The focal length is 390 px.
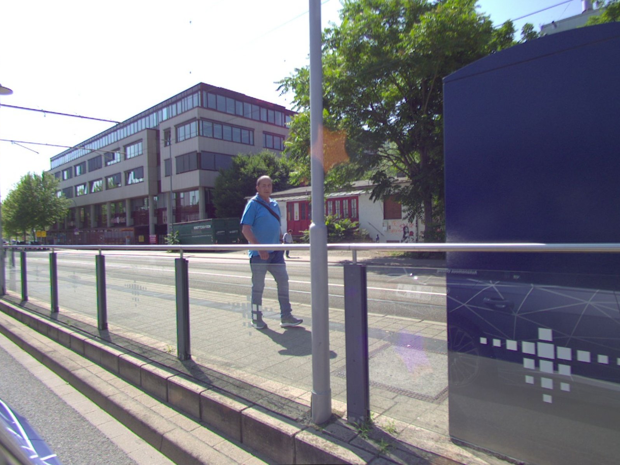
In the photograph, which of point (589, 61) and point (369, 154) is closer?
point (589, 61)

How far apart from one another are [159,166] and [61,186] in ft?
81.3

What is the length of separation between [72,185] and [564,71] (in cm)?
8401

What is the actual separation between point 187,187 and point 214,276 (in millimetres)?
33878

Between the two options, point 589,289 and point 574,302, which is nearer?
point 574,302

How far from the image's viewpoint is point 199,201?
1677 inches

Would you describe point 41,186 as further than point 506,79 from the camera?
Yes

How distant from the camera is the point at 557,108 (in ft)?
5.38

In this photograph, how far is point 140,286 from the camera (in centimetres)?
883

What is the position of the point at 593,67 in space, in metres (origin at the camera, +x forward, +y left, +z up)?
(1.54, -1.16, 0.66)

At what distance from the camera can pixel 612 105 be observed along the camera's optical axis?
1.51 m

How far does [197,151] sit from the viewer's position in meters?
42.1

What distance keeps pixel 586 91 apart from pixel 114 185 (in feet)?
212

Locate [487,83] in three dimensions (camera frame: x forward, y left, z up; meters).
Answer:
(1.83, -0.86, 0.70)

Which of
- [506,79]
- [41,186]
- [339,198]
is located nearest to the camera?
[506,79]

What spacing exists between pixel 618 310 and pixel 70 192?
83.9 m

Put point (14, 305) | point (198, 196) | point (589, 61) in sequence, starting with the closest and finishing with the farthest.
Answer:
point (589, 61) → point (14, 305) → point (198, 196)

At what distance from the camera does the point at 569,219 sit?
164 centimetres

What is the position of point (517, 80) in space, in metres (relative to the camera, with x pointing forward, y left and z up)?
(1.75, -0.96, 0.68)

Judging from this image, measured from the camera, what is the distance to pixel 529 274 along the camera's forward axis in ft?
36.5

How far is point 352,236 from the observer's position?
2.20 metres

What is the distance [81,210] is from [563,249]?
83020 millimetres

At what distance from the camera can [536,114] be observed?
66.7 inches
